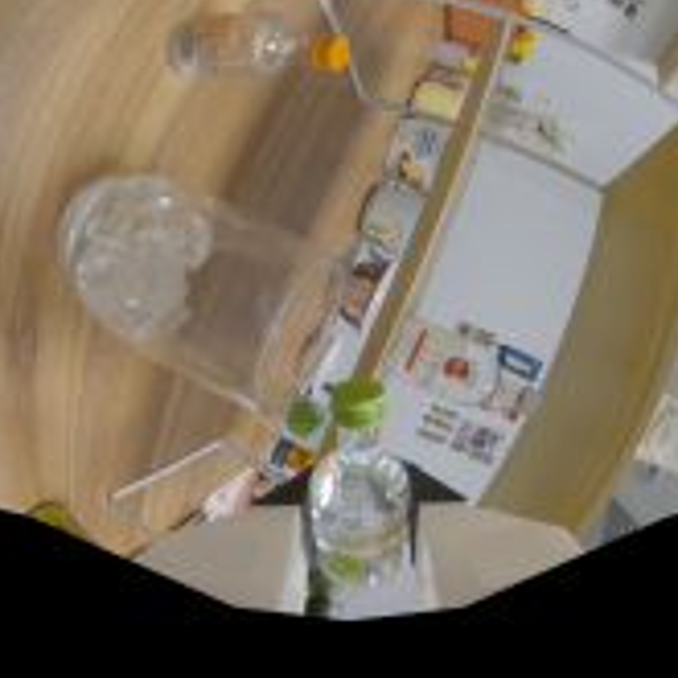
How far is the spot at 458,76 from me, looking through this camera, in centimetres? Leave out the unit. 52.3
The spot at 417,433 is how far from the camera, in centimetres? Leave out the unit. 201.4
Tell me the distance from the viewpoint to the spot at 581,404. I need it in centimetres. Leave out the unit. 23.4
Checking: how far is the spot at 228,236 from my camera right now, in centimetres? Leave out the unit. 10.6
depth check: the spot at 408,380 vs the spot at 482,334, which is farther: spot at 482,334
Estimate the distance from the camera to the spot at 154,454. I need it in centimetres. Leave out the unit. 30.5
